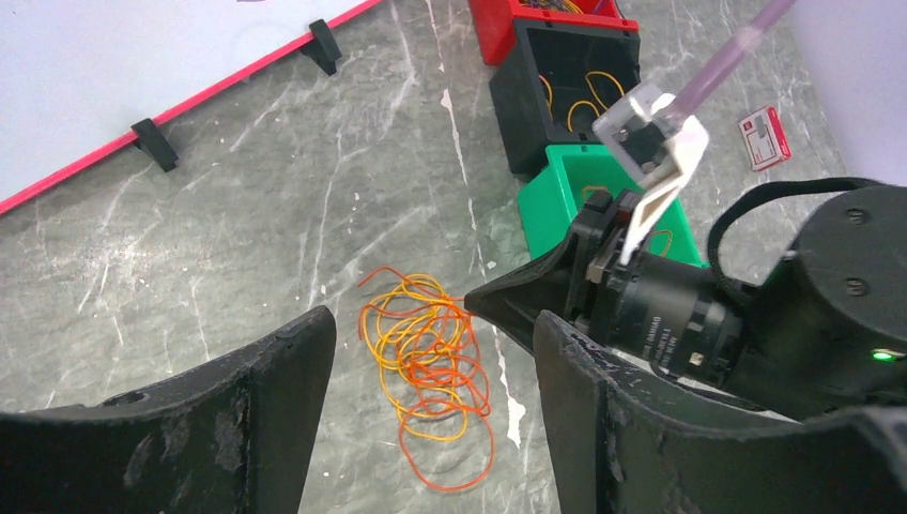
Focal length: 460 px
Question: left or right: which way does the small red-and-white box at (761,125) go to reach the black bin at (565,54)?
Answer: left

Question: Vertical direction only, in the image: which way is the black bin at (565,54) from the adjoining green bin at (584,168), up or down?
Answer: up

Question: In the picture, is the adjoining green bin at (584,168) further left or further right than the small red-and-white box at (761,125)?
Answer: left

